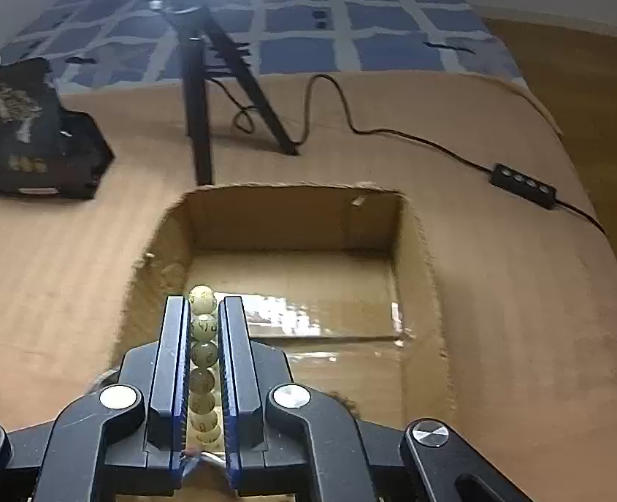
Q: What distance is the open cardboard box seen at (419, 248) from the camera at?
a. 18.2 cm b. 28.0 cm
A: b. 28.0 cm
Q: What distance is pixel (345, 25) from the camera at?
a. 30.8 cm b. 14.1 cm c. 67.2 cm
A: c. 67.2 cm
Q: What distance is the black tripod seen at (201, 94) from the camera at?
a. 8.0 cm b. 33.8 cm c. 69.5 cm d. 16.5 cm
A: b. 33.8 cm
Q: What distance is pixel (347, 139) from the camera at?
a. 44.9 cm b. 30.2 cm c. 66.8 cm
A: a. 44.9 cm
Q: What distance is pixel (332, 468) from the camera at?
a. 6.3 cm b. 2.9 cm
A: a. 6.3 cm
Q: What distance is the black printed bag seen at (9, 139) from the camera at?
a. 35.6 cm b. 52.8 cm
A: a. 35.6 cm
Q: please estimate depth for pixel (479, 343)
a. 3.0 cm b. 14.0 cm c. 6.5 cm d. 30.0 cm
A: d. 30.0 cm
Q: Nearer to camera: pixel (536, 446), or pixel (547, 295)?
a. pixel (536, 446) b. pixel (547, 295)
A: a. pixel (536, 446)
